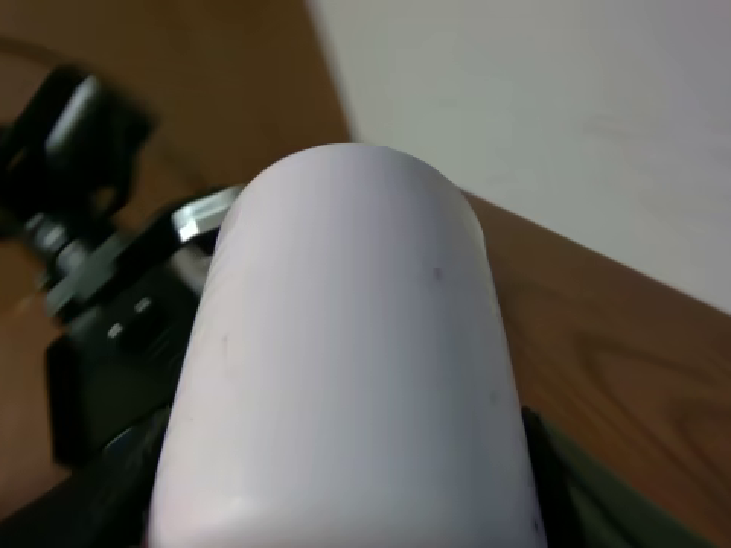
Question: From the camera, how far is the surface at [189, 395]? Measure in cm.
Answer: Roughly 8.2cm from the viewpoint.

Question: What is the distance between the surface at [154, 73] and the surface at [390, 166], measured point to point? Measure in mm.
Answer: roughly 892mm

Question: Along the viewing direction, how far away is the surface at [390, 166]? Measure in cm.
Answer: The surface at [390, 166] sits about 10.9cm away.

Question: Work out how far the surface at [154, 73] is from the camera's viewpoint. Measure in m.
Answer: The surface at [154, 73] sits about 0.846m away.

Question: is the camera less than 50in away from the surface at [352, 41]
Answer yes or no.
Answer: yes

